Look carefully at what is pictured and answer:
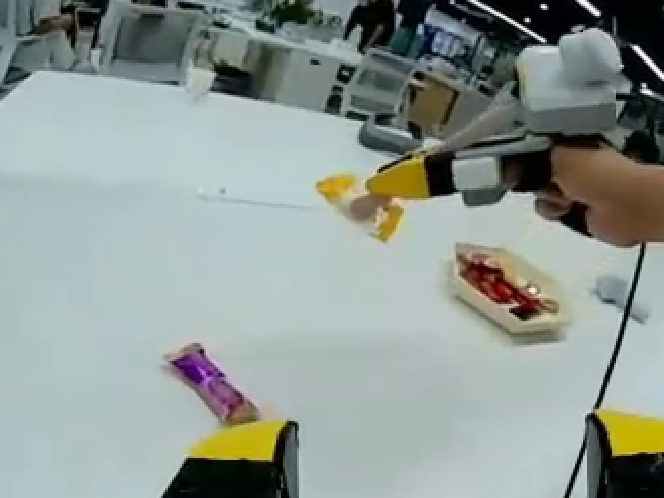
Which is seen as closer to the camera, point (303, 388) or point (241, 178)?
point (303, 388)

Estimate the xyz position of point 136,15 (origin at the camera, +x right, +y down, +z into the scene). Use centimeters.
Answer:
(-93.1, -97.8, 154.8)

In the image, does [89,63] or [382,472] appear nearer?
[382,472]

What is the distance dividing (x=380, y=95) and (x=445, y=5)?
10.070ft

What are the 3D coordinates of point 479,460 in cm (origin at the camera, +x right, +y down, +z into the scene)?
(12.1, 19.3, 33.5)

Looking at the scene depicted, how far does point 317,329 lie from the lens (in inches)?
17.46

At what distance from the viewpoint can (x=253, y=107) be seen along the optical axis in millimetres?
1070

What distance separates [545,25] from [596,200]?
5.671 m

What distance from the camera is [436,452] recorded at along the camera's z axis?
33.7 centimetres

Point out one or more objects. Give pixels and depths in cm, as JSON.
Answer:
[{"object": "purple snack packet", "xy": [208, 384], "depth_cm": 32.2}, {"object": "shallow tray", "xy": [507, 289], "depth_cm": 59.6}]

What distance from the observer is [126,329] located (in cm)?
35.8

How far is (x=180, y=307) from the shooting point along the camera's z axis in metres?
0.408

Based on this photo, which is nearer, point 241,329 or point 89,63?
point 241,329

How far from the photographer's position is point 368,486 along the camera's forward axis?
0.294 m

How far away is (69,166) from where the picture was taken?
55.1 cm

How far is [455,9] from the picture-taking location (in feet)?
16.282

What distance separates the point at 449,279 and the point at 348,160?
1.397 feet

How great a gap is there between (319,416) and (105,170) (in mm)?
477
